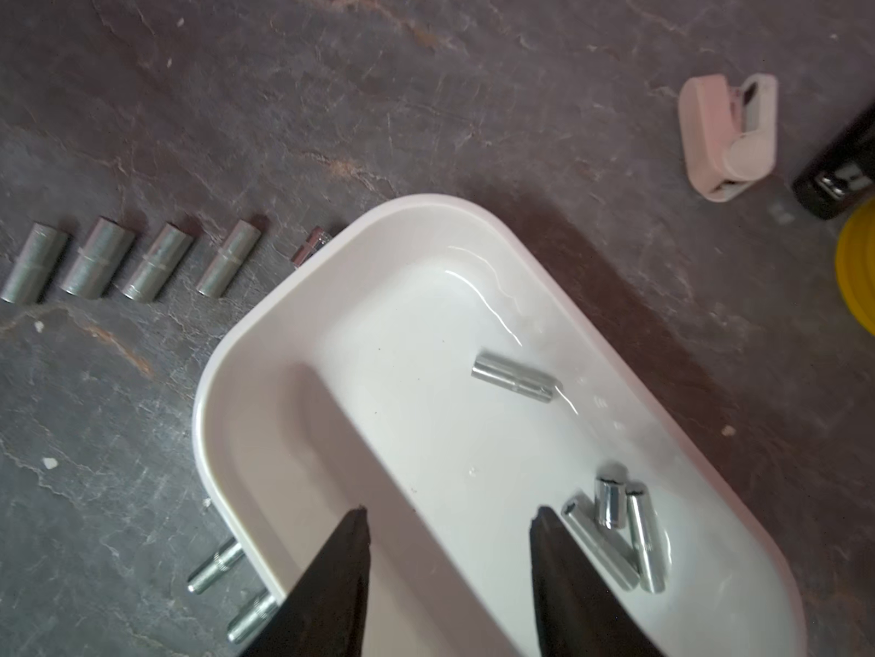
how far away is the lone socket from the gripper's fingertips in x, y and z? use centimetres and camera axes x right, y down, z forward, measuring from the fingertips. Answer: 4.0, -2.1, 11.6
